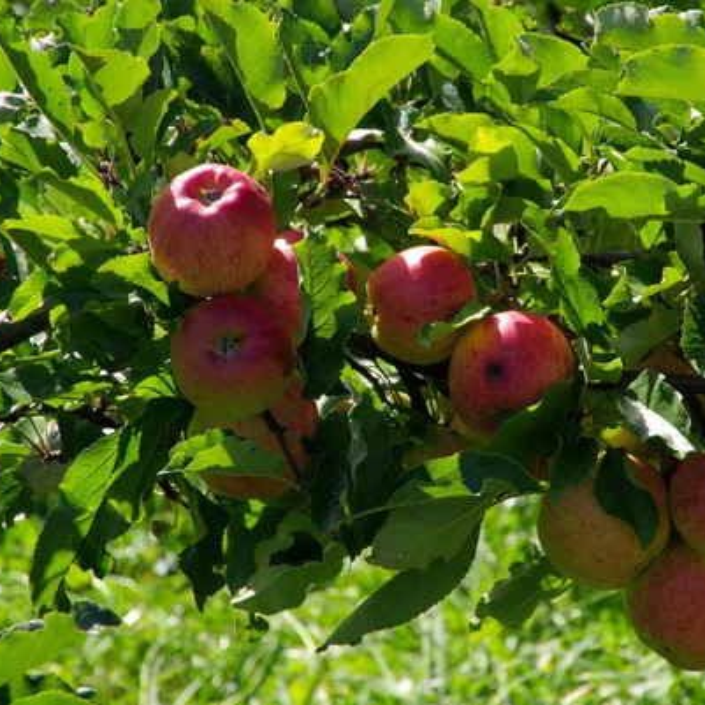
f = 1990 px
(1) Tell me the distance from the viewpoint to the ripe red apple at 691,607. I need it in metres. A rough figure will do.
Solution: 1.15 metres
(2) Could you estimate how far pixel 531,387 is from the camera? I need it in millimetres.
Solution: 1091 millimetres
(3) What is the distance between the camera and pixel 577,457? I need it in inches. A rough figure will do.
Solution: 42 inches
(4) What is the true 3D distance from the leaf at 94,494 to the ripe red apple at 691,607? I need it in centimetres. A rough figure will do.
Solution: 35 centimetres
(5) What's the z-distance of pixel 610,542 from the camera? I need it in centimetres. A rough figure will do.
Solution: 112 centimetres
